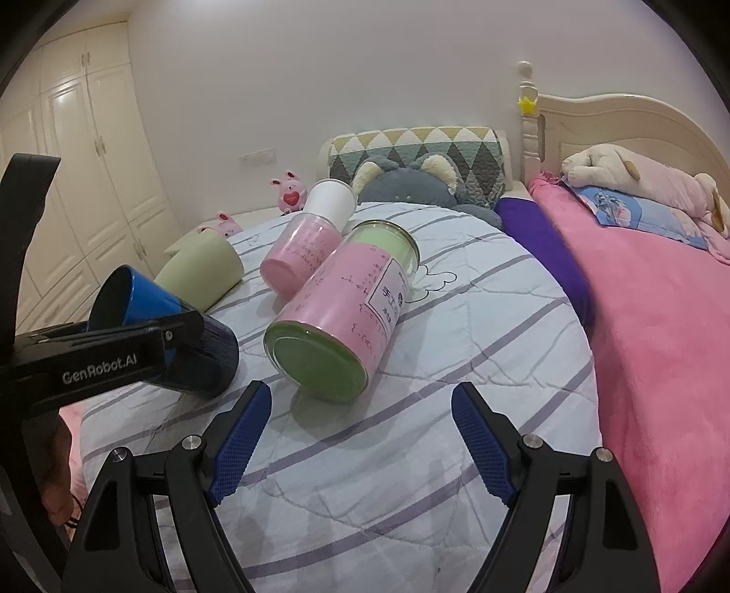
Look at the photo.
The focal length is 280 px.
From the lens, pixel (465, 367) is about 17.0 centimetres away.
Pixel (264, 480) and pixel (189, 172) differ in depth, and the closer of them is pixel (264, 480).
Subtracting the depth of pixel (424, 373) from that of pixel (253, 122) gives 92.5 centimetres.
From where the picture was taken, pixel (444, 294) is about 23.2 centimetres away.
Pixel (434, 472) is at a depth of 12.3 centimetres.
